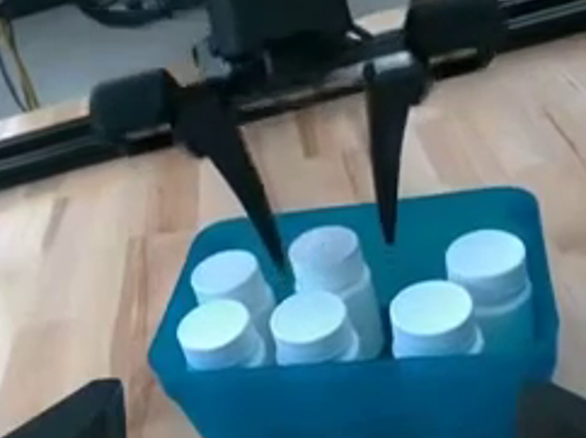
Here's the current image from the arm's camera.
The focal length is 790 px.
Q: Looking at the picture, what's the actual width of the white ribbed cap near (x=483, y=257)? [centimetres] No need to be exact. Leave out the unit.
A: 3
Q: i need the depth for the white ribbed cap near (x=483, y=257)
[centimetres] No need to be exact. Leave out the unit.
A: 36
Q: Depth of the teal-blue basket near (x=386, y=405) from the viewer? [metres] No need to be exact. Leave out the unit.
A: 0.35
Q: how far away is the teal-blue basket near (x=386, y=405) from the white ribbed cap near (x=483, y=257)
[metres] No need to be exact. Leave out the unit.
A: 0.08
